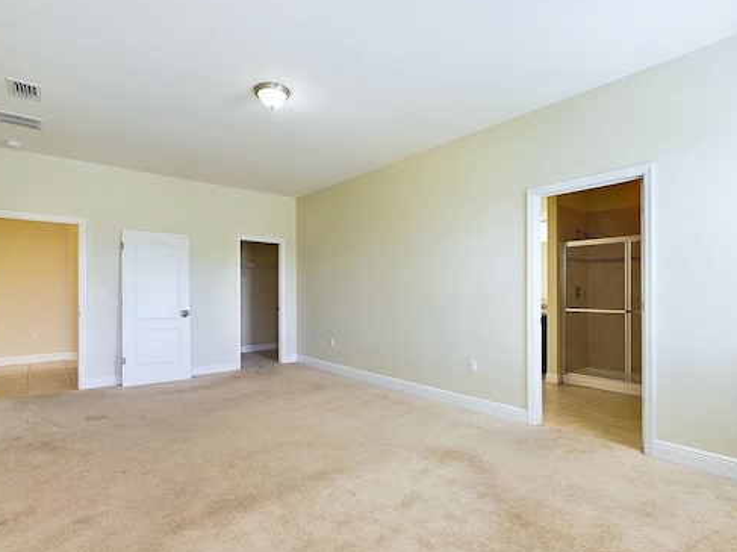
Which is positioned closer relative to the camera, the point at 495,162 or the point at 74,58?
the point at 74,58

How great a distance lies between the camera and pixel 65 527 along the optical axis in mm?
2028

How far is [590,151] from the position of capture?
3.29m

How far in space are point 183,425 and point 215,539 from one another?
1.94 m

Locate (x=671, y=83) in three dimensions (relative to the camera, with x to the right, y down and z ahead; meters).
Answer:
(2.11, -1.33, 2.89)

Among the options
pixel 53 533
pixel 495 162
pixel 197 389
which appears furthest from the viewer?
pixel 197 389

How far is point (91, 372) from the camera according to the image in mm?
5040

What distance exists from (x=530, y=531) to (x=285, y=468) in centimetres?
158

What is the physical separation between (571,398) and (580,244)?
209cm

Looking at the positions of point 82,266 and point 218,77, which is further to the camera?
point 82,266

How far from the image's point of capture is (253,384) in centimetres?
521

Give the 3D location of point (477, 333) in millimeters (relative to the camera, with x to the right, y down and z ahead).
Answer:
(1098, 590, 4065)

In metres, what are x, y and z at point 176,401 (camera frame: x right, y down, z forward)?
(-2.13, 1.40, 4.44)

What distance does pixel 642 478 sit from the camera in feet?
8.37

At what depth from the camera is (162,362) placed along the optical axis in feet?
17.9

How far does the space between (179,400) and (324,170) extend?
3312 mm

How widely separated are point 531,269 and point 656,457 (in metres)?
1.67

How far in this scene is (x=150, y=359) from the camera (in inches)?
211

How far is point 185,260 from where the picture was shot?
5.75 meters

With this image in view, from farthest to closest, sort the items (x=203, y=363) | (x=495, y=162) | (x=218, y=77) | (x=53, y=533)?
(x=203, y=363) → (x=495, y=162) → (x=218, y=77) → (x=53, y=533)

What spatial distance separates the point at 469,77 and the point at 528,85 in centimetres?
50

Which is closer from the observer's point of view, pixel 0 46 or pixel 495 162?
pixel 0 46

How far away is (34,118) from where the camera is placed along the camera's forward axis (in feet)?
12.5
